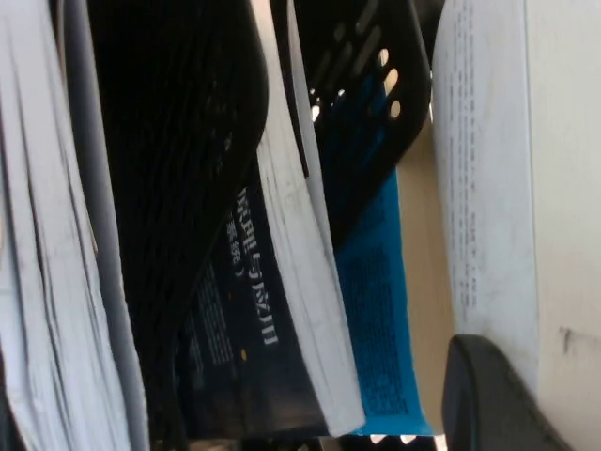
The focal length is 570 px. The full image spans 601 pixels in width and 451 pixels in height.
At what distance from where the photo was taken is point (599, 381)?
94mm

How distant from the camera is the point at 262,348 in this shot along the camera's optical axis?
0.677 ft

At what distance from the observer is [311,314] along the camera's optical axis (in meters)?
0.181

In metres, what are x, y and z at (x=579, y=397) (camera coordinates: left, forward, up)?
(-0.048, 0.098, -0.028)

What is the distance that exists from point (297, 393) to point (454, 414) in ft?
0.307

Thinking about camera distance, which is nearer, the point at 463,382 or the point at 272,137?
the point at 463,382

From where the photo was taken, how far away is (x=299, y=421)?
0.193m

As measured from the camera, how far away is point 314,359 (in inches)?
7.11

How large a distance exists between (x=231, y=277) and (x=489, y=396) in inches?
5.69

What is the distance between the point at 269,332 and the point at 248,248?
0.031 m

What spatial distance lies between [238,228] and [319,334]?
0.171 ft

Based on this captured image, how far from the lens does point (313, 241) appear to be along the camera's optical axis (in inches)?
7.28

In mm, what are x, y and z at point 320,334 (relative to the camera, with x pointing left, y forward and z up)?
(-8, 181, -33)

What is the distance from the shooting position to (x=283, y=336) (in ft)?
0.630

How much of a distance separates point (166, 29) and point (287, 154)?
0.315 feet

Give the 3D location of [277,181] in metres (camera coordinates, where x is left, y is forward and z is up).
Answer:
(0.006, 0.186, 0.017)

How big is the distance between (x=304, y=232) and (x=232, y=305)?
5.5cm

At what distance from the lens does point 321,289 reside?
0.183 metres

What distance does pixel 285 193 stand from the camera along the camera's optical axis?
18.6cm
